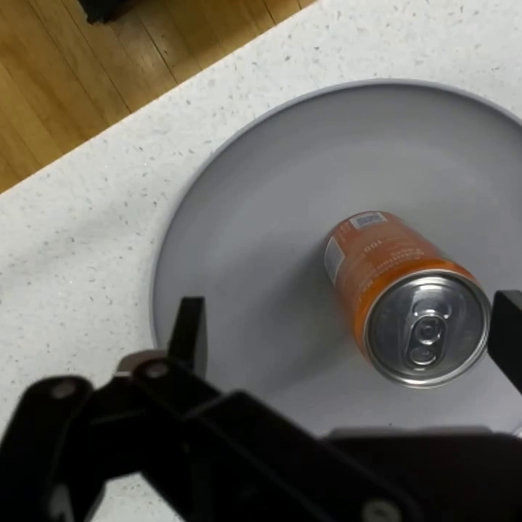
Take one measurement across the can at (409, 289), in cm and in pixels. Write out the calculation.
Real size ≈ 5.3 cm
Opposite edges: (361, 352), (439, 250)
Size in pixels = sqrt((439 - 361)^2 + (352 - 250)^2) = 128 px
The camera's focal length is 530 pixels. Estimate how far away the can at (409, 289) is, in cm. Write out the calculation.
Distance = focal length * real size / size in pixels = 530 * 5.3 / 128 = 21.9 cm
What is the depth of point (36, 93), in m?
1.093
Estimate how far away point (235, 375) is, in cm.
33.3
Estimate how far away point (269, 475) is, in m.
0.080
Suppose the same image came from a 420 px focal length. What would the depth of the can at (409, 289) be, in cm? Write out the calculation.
Distance = focal length * real size / size in pixels = 420 * 5.3 / 128 = 17.4 cm
